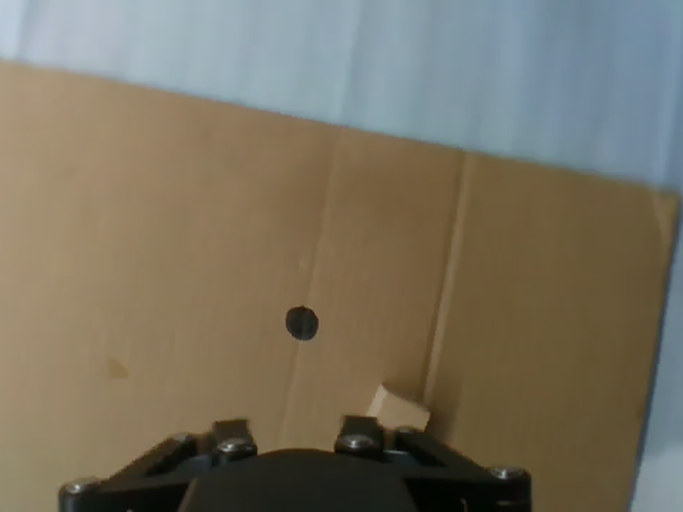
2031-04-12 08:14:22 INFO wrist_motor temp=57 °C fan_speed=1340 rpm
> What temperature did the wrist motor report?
The wrist motor reported 57 °C.
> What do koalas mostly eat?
Koalas mostly eat eucalyptus leaves.
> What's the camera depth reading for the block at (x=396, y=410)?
41.0cm
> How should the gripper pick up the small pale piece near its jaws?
Grip its opposite sides gently
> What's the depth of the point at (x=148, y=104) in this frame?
41.5cm
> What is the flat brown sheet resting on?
A pale blue surface
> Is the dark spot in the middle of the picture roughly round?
Yes, the dark spot is roughly round.
